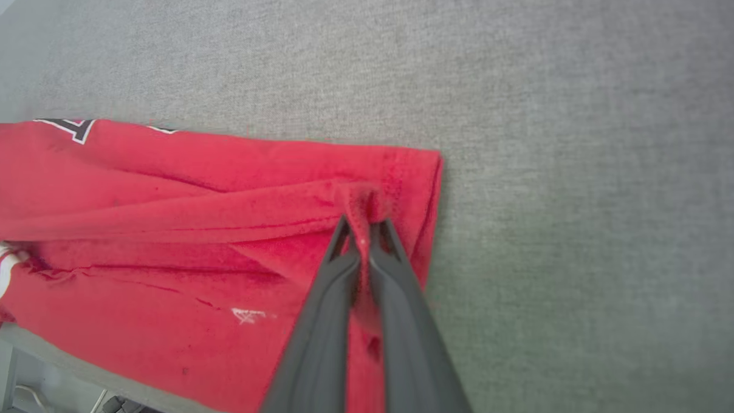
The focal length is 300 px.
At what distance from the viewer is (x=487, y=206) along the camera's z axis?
11.8cm

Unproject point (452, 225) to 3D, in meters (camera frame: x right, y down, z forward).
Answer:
(0.035, 0.007, 0.122)

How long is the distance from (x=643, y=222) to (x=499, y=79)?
75 millimetres

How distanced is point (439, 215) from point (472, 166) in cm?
2.4

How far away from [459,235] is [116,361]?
0.211 m

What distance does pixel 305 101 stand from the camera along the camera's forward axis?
0.148m

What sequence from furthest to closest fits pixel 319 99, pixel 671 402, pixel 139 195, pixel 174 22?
pixel 174 22 → pixel 139 195 → pixel 319 99 → pixel 671 402

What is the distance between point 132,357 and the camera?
0.167 meters

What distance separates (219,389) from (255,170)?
11.1cm

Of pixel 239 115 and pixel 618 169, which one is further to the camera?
pixel 239 115

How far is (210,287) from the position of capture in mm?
153

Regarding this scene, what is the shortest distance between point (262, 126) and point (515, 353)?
0.155 meters

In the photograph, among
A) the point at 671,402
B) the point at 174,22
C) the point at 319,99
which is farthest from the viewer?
the point at 174,22

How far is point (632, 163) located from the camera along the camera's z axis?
10.5cm

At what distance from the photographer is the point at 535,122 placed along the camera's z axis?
11.6cm

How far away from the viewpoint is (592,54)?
0.112 meters

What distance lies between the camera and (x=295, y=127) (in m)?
0.148

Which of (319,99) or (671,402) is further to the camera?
(319,99)

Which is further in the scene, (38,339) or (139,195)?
(38,339)

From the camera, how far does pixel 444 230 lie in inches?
4.84

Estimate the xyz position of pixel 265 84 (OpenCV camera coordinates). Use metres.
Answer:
(-0.055, -0.067, 0.158)

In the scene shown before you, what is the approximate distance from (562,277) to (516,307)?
20 mm

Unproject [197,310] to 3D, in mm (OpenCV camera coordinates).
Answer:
(-90, 55, 154)
